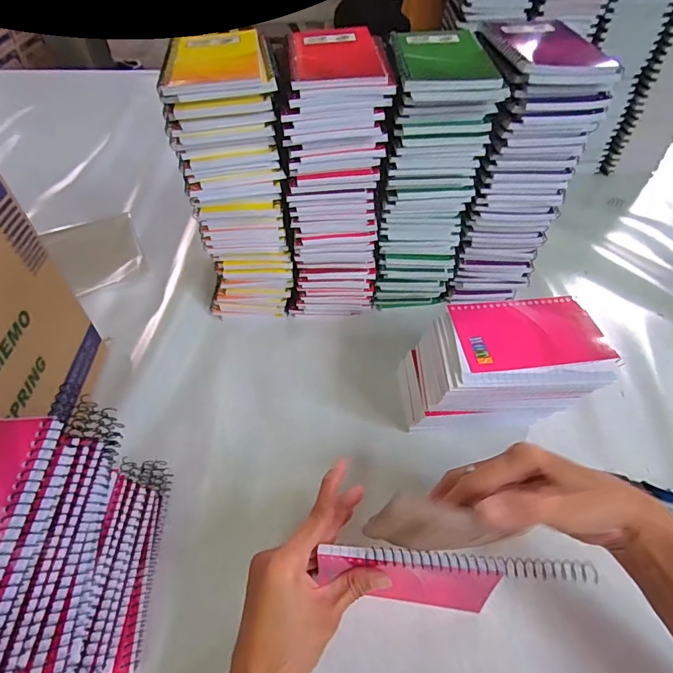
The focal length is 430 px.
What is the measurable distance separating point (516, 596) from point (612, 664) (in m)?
0.074

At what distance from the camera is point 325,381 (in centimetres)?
49.8

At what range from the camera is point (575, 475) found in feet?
0.931

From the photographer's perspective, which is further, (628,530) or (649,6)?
(649,6)

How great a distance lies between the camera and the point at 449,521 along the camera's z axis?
257 millimetres

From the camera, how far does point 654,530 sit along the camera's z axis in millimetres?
278

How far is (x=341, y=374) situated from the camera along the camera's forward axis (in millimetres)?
501

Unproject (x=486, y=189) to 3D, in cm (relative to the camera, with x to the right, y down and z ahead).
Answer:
(15.6, -15.3, 44.9)

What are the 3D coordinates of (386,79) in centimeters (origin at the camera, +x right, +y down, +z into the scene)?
(4.1, -21.4, 35.8)

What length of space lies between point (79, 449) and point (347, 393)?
0.881ft

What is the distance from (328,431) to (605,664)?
0.943ft

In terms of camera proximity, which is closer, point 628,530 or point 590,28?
point 628,530

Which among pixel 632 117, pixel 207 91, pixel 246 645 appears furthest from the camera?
pixel 632 117

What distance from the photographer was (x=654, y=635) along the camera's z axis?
33.3 cm

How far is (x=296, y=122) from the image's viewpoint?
0.372 m

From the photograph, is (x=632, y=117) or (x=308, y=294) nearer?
(x=308, y=294)

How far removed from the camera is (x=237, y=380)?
19.73 inches

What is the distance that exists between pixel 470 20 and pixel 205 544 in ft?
2.418

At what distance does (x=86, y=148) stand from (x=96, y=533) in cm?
83.9

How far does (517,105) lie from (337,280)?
0.818 ft

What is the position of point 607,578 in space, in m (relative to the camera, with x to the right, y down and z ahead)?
(0.223, 0.200, 0.354)

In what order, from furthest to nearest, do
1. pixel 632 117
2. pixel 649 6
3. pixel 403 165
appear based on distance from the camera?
1. pixel 632 117
2. pixel 649 6
3. pixel 403 165

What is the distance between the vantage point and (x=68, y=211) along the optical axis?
73.9 cm
